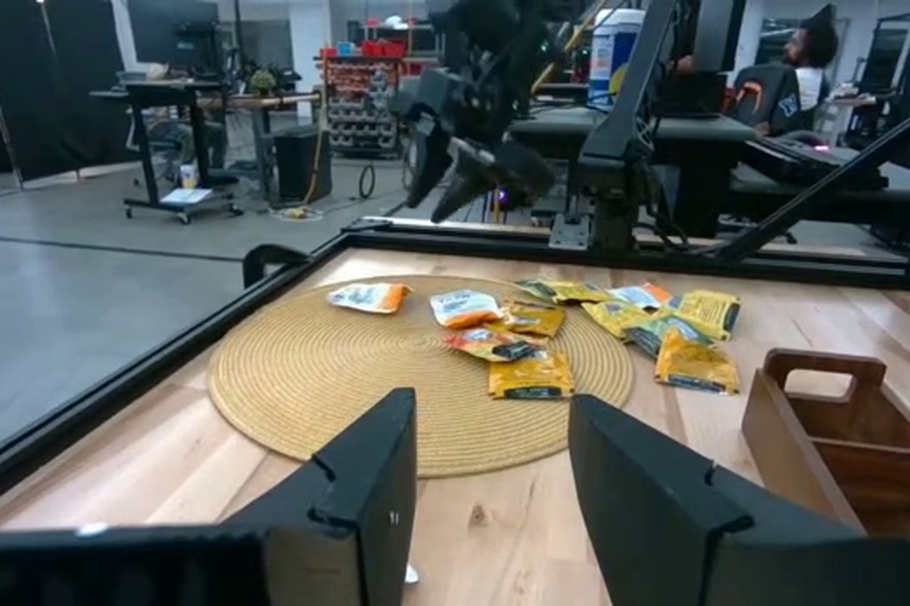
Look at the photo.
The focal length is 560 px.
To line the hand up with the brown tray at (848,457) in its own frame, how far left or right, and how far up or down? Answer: right 0.213 m, down 0.125 m
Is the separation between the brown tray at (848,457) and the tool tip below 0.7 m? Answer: yes
